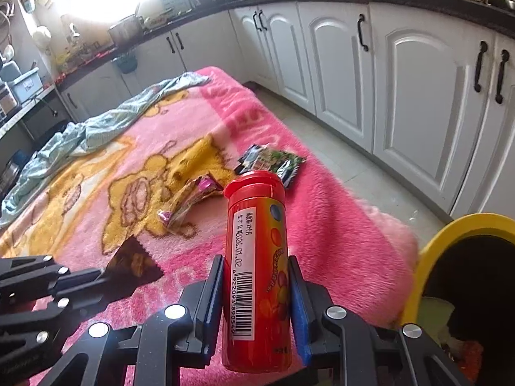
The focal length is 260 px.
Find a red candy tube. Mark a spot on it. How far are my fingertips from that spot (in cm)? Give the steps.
Where the fingertips would meet: pixel (257, 271), depth ~ 12.9 cm
Red candy tube: pixel (258, 277), depth ~ 9.8 cm
Forward = object depth - fingertip depth = 9.8 - 12.9 = -3.1 cm
Right of the fingertips ~ 0.0 cm
Down from the fingertips ~ -0.6 cm
Distance = sqrt(forward**2 + right**2 + down**2) = sqrt((-3.1)**2 + 0.0**2 + (-0.6)**2) = 3.2 cm
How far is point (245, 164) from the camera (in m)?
0.307
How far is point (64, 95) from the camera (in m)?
1.248
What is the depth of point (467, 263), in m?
0.249
